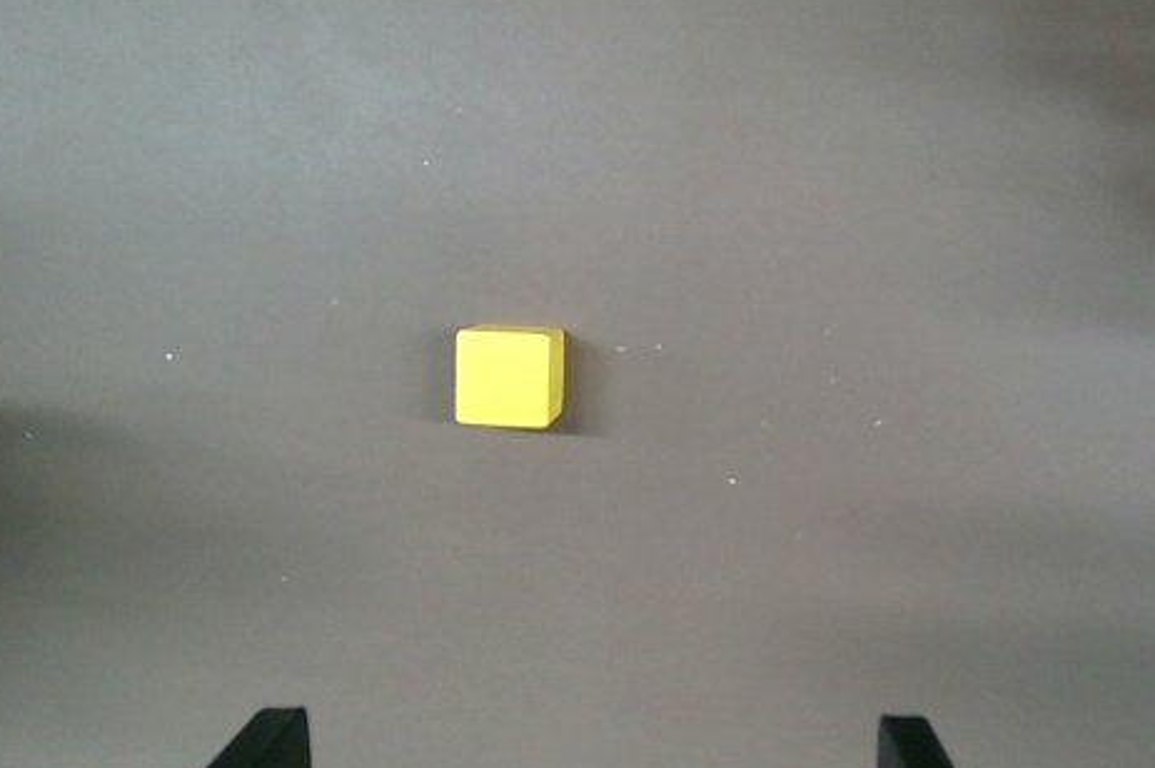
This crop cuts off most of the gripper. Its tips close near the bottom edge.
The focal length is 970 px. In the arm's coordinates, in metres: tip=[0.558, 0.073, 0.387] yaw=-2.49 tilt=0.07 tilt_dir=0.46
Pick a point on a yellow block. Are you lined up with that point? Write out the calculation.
Yellow block: at (507, 365)
Spot straight below the gripper: (686, 421)
Offset right in the picture ≈ -0.089 m
Offset up in the picture ≈ 0.038 m
Picture right, in the arm's axes = (cos(yaw), sin(yaw)) = (cos(-2.49), sin(-2.49)) = (-0.795, -0.606)
Picture up, in the arm's axes = (-sin(yaw), cos(yaw)) = (0.606, -0.795)
Move = offset right * picture right + offset up * picture up = -0.089 * (-0.795, -0.606) + 0.038 * (0.606, -0.795) = (0.094, 0.024) m
Goal = tip + move = (0.558, 0.073) + (0.094, 0.024) = (0.652, 0.097) m
Length of the move = sqrt(0.094^2 + 0.024^2) = 0.097 m
Lined up (within 0.02 m)? 0.097 >= 0.02, so no
